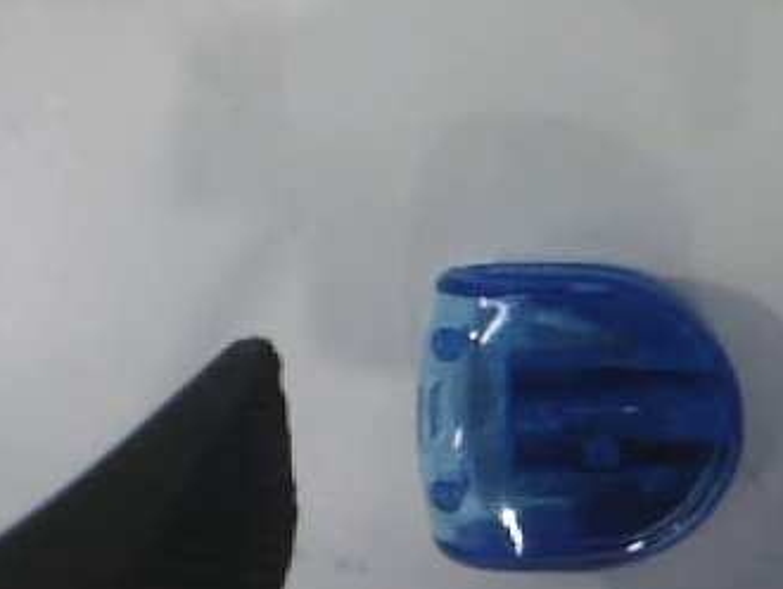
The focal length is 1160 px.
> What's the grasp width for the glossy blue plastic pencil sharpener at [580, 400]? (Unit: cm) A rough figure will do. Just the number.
4
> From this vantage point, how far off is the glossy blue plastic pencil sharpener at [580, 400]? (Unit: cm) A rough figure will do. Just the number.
15
